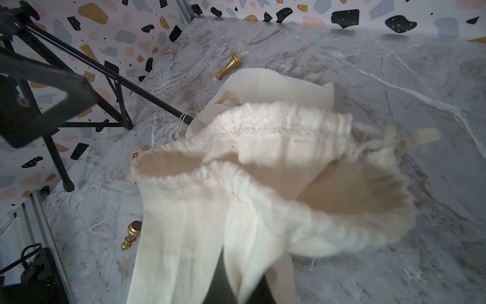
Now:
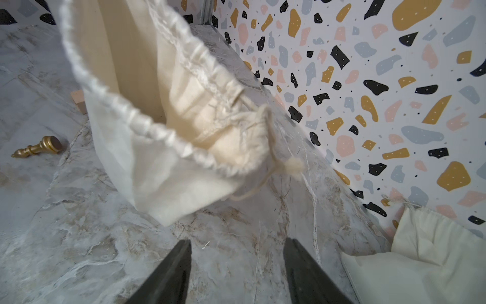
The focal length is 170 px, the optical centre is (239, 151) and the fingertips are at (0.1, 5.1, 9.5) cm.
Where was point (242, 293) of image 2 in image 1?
out of view
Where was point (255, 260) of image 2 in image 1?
[397, 259]
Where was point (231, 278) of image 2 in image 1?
[371, 298]
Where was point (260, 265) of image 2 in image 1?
[411, 265]
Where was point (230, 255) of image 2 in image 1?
[352, 266]
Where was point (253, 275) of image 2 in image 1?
[406, 284]
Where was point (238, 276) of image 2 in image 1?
[382, 292]
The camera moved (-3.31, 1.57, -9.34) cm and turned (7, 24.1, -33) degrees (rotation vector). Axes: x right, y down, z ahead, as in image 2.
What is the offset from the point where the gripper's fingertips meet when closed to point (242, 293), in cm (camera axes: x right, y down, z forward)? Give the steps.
Match in image 1: out of view, so can't triangulate
Estimated depth ≈ 28.6 cm
Right of the camera ≈ 0.5 cm
Down from the camera ≈ 22.3 cm
Offset = (right, down, depth) − fingertips = (0.5, 22.3, 28.6) − (0.1, 5.1, 9.5) = (0.4, 17.2, 19.1) cm
Would the fingertips close on that exact spot? no
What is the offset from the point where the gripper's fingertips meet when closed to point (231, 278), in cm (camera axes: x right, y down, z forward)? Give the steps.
Match in image 1: (371, 298)
Lens distortion: small
With the camera's turn undone = (371, 298) rotated by (-7, -24.1, 33) degrees = (193, 349)
Parallax in y = 349 − 278 = 71 px
Pixels from centre = 349 − 151 = 198 px
Depth = (focal length × move down − pixels from centre × move ahead) ÷ parallax = (170 × 1.57 − 198 × (-9.34)) ÷ 71 = (266.9 − (-1849.32)) ÷ 71 = 2116.22 ÷ 71 = 29.8 cm
Right of the camera ≈ -1.4 cm
Down from the camera ≈ 20.7 cm
Offset = (right, down, depth) − fingertips = (-1.4, 20.7, 29.8) − (0.1, 5.1, 9.5) = (-1.5, 15.6, 20.3) cm
Would the fingertips close on that exact spot? no
